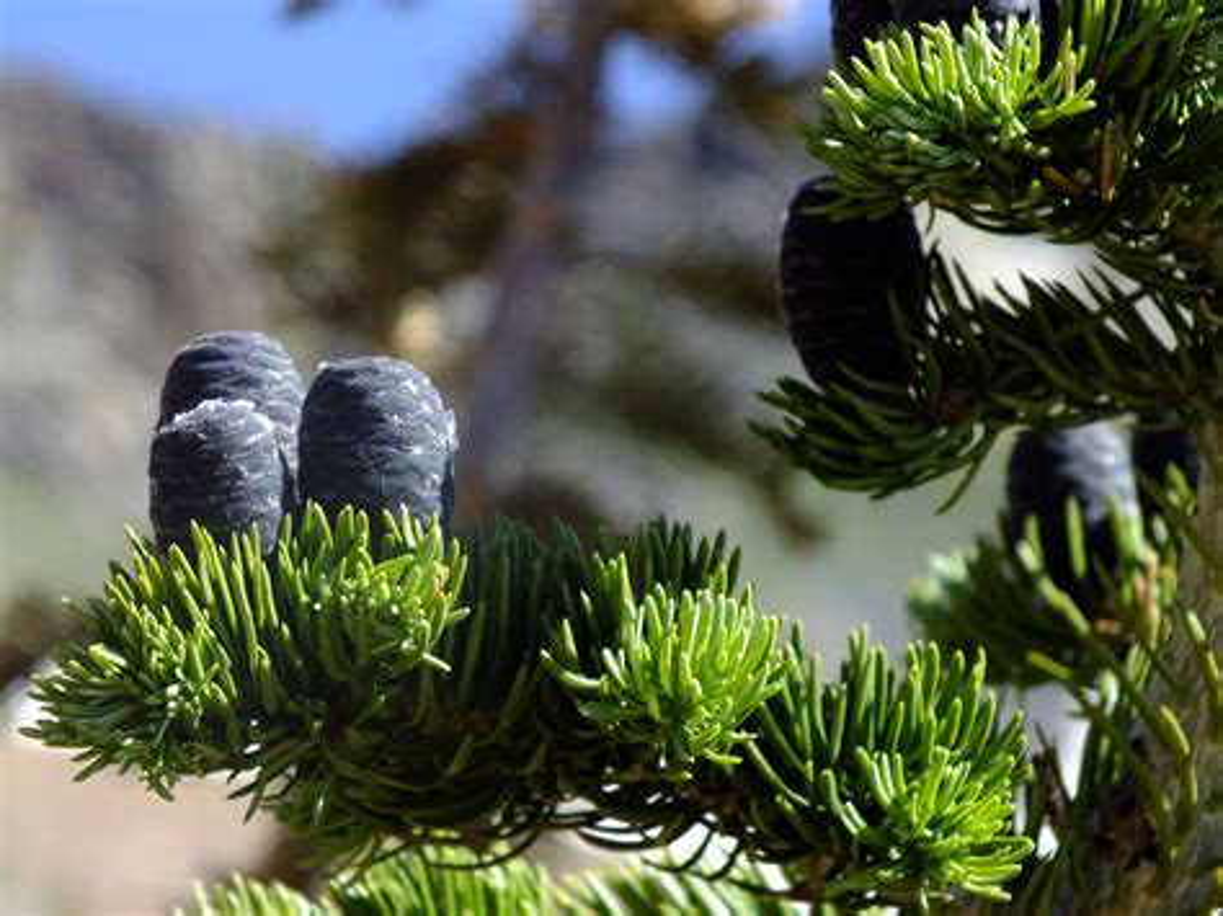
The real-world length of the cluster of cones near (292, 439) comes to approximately eight centimetres.
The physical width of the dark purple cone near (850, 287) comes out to four centimetres.
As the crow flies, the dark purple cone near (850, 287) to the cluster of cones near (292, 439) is eighteen centimetres.
